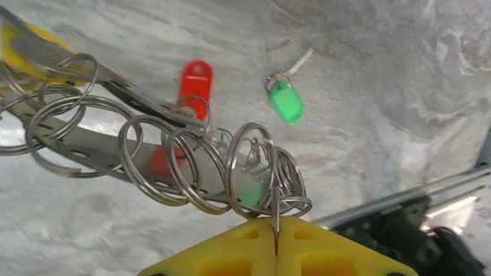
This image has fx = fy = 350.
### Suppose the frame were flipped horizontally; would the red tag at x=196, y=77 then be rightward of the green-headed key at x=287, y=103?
yes

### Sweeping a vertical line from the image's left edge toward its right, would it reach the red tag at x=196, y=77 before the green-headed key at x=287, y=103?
yes

